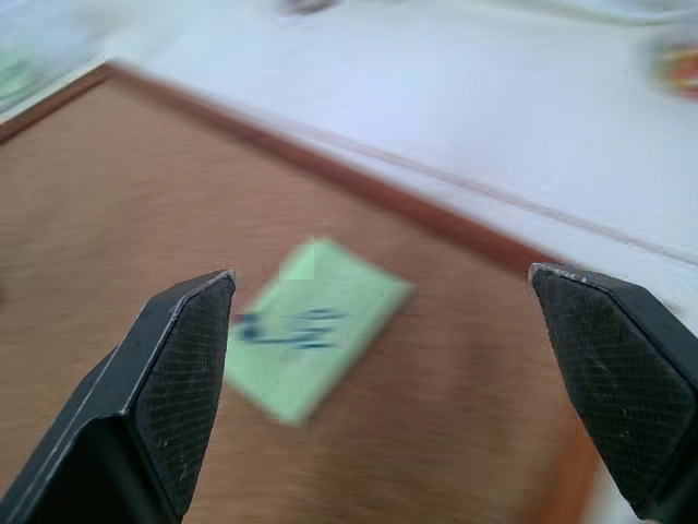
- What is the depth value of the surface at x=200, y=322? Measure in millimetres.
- I'd estimate 79 mm.
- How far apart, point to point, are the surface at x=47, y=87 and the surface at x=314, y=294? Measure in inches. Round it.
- They're about 12 in apart.
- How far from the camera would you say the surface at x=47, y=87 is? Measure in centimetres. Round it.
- It's 34 cm away.
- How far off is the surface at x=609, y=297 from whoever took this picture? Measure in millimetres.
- Maybe 75 mm.
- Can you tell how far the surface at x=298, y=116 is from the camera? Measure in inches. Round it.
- Depth: 11 in.
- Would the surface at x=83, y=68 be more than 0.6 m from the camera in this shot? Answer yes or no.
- no
